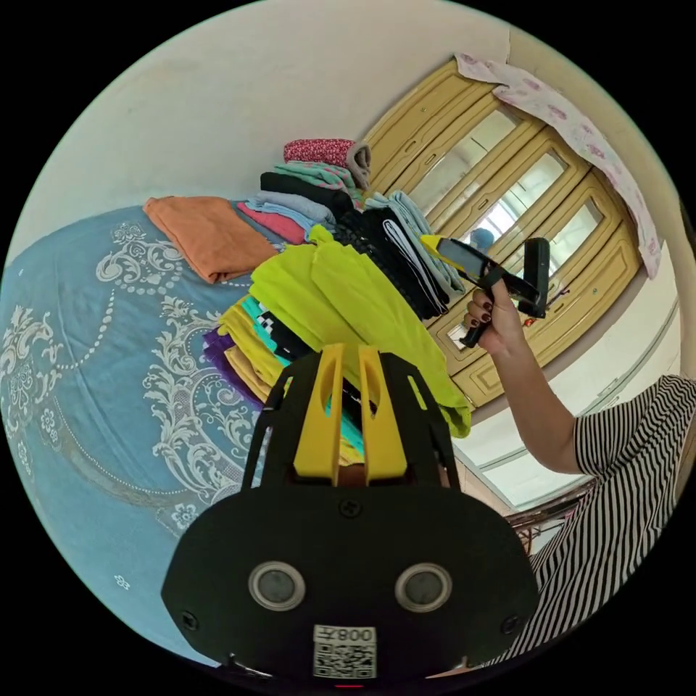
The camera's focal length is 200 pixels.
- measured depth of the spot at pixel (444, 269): 66 cm.
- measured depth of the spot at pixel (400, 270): 74 cm.
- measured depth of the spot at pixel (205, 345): 42 cm.
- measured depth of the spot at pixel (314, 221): 89 cm.
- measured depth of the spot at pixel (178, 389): 33 cm.
